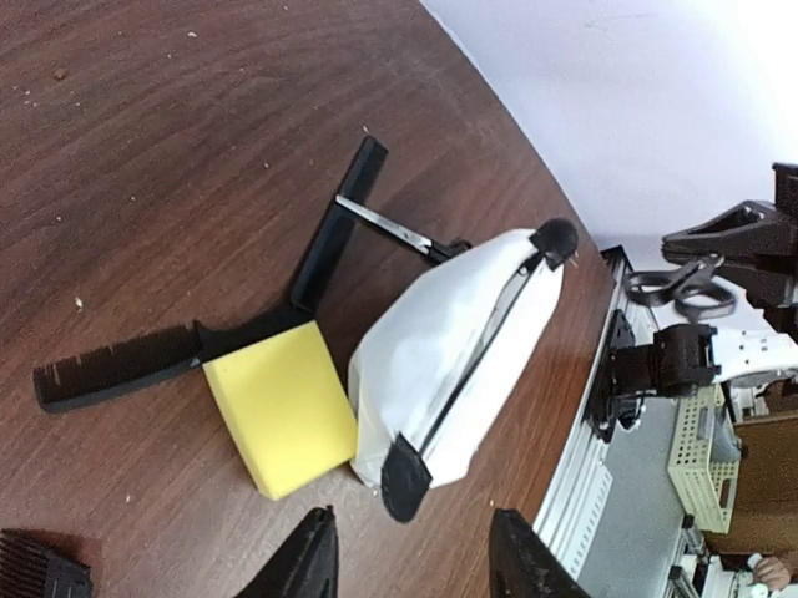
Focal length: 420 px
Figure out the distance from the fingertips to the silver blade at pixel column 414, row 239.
roughly 277 mm
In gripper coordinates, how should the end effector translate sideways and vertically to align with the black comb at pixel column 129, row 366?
left: 160 mm, down: 23 mm
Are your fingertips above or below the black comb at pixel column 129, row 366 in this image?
below
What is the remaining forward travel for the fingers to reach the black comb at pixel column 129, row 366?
roughly 103 mm
